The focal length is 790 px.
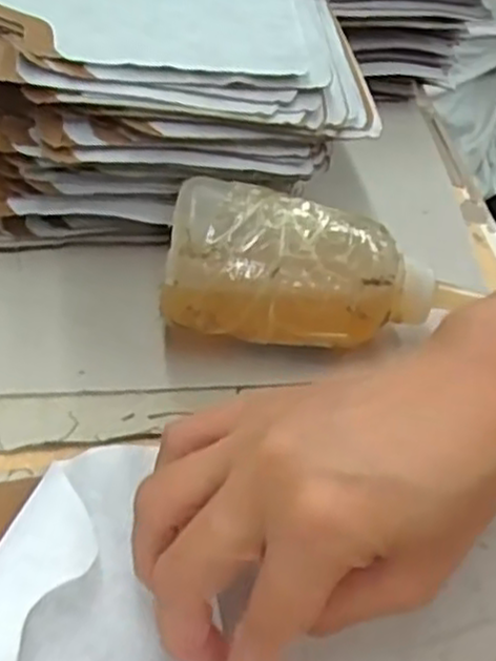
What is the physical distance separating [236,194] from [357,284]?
0.064 meters

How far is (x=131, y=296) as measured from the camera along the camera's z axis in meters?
0.370

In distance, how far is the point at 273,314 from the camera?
0.328 meters

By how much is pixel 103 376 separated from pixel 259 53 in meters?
0.162

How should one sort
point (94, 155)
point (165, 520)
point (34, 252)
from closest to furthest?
1. point (165, 520)
2. point (94, 155)
3. point (34, 252)

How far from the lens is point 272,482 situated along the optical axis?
0.773ft

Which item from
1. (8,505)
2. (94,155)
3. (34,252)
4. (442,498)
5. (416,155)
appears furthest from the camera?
(416,155)

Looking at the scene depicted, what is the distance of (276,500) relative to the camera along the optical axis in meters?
0.234

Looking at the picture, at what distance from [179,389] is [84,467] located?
0.176 ft

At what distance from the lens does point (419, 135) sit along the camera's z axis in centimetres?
45.8

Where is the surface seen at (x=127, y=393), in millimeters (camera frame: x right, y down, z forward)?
(-51, 26, 339)

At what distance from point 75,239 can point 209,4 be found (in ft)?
0.430

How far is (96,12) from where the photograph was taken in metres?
0.353

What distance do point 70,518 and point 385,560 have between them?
0.110 meters

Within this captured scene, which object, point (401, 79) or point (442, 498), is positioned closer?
point (442, 498)

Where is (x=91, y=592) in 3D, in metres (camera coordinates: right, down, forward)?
(-0.055, 0.091, 0.288)

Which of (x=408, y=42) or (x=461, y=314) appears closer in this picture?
(x=461, y=314)

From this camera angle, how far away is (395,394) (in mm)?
257

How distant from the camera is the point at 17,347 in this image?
13.77 inches

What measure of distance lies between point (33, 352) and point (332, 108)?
0.175 meters

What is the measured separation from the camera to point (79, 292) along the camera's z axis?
1.213 ft

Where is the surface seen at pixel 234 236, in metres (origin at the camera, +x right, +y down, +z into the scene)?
(-0.005, -0.038, 0.318)
